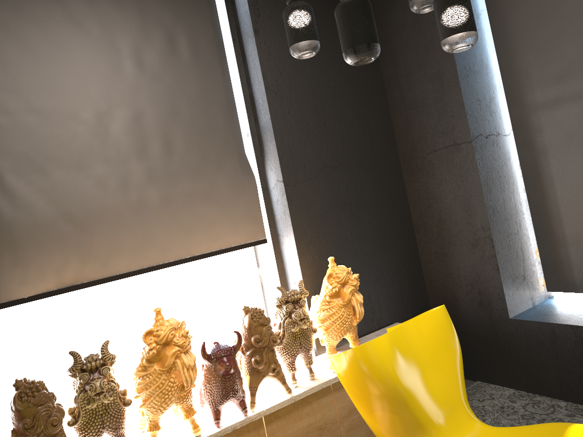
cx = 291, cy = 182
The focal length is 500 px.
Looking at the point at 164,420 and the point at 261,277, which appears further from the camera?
the point at 261,277

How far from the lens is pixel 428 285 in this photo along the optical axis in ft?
12.8

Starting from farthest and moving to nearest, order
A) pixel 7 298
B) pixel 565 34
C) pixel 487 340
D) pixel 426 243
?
pixel 426 243
pixel 487 340
pixel 565 34
pixel 7 298

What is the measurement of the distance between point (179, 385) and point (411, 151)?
94.2 inches

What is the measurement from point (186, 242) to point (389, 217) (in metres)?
1.55

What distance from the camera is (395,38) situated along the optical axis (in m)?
3.82

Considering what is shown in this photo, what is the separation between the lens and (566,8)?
318 cm

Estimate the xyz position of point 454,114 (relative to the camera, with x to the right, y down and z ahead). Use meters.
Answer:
(1.12, -0.47, 3.48)

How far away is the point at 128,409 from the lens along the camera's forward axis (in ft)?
9.47

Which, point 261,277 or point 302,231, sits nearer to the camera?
point 302,231

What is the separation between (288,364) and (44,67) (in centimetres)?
216

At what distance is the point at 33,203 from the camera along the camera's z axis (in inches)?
107

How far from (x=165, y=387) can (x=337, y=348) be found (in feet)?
4.50

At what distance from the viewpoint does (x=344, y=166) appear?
3.65 metres

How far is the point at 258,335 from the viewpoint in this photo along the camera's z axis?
2602 mm

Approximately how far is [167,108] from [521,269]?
263 cm

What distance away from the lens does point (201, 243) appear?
3.21 metres

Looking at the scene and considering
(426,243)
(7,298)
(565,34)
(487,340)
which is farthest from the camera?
(426,243)

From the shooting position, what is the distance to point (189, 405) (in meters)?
2.42

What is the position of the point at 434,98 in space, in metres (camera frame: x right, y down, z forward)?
(1.02, -0.60, 3.60)

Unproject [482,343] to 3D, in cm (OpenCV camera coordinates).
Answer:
(135, 115, 356)

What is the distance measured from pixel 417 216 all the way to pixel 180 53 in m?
2.12

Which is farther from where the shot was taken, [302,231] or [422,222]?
[422,222]
